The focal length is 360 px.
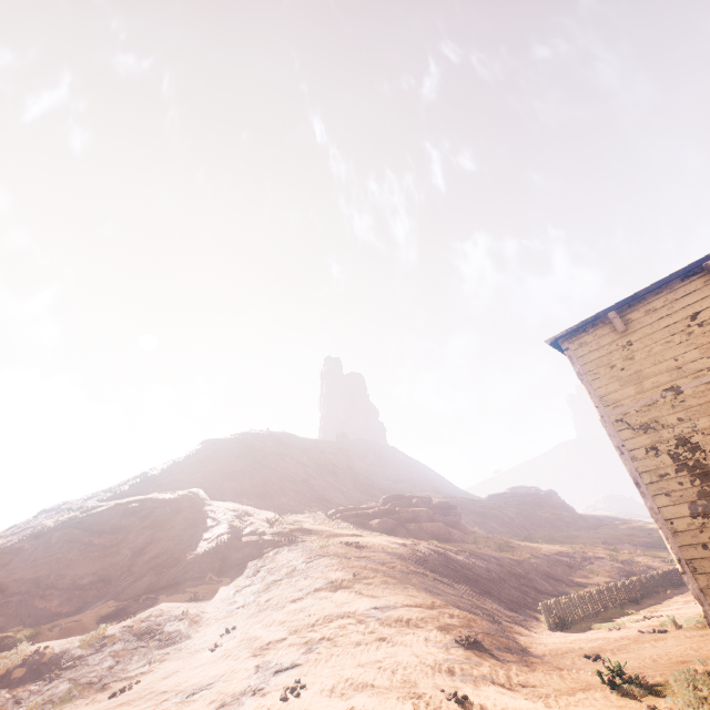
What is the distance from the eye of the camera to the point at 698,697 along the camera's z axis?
260 inches

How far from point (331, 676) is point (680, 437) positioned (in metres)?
9.26

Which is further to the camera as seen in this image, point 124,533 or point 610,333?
point 124,533

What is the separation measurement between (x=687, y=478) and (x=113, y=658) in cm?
1849

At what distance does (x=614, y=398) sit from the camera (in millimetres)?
7691

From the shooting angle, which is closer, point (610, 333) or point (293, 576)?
point (610, 333)

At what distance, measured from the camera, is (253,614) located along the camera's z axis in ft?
46.4

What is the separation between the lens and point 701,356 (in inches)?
267

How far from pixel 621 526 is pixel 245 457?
5288 cm

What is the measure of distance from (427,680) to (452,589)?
9168mm

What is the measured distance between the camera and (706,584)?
19.6ft

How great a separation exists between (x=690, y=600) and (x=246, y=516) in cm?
2645

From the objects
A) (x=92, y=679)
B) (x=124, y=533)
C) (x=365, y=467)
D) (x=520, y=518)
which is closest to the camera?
(x=92, y=679)

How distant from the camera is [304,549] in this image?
64.6ft

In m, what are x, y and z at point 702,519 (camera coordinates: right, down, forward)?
(6.08, 2.88, 6.21)

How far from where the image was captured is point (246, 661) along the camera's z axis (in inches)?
406

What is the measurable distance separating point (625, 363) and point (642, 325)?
88 cm

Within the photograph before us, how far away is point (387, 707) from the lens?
7004mm

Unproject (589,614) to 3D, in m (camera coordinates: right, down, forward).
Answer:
(11.03, 12.18, 16.69)

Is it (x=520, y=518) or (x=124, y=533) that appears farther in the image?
(x=520, y=518)

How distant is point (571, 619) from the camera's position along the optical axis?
49.0 feet

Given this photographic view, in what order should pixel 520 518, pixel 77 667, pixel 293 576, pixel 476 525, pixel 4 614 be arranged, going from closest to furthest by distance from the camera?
pixel 77 667
pixel 293 576
pixel 4 614
pixel 476 525
pixel 520 518

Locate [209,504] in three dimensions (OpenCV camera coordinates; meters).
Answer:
(-11.71, 11.97, 28.48)
